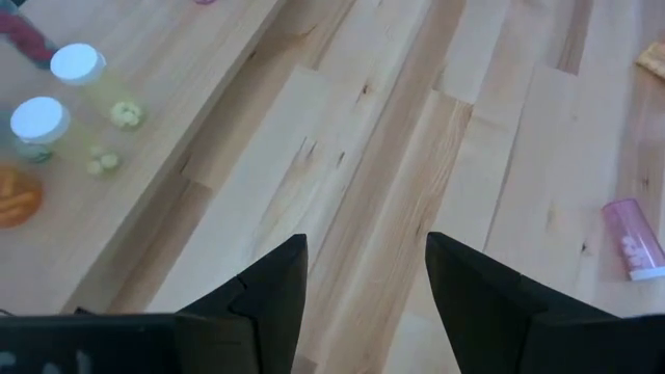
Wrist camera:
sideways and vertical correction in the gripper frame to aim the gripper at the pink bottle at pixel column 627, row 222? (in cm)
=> 23.5 right, 6.6 down
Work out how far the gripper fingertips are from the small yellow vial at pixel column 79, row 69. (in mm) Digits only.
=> 203
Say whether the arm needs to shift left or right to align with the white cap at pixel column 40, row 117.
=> left
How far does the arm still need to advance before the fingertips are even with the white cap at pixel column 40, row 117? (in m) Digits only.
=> 0.088
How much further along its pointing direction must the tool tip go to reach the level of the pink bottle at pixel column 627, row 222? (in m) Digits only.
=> 0.159
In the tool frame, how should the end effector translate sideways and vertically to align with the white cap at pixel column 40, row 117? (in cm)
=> 17.2 left, 3.0 up
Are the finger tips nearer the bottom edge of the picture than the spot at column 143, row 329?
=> no
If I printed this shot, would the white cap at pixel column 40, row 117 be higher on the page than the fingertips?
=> yes
